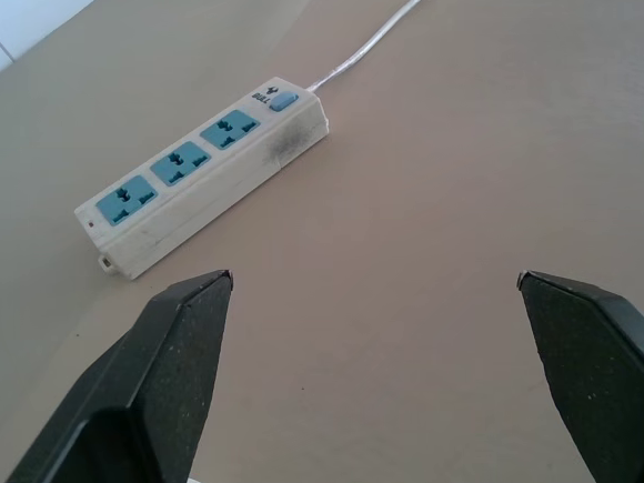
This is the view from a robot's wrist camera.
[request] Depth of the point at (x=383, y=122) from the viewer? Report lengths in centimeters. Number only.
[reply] 33.5
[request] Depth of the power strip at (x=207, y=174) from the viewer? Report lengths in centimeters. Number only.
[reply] 28.7
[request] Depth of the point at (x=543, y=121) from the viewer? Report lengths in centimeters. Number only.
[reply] 29.4
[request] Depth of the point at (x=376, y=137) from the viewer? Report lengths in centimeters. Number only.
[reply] 32.5
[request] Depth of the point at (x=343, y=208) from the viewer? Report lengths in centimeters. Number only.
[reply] 28.7
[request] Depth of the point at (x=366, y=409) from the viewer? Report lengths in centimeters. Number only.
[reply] 20.2
